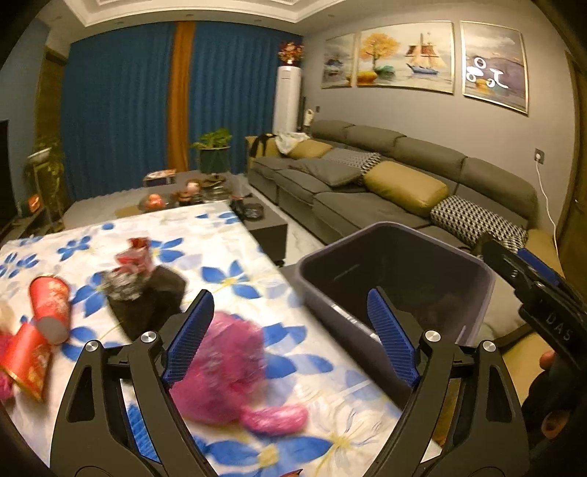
<question>depth of pixel (270, 222)
A rough figure will do.</question>
<answer>~102 cm</answer>
<question>Tell me the distance from the camera to pixel (333, 218). A rough figure will do.</question>
<answer>~138 cm</answer>
<question>What's the camera's distance to pixel (125, 303)? A rough figure will do.</question>
<answer>~15 cm</answer>
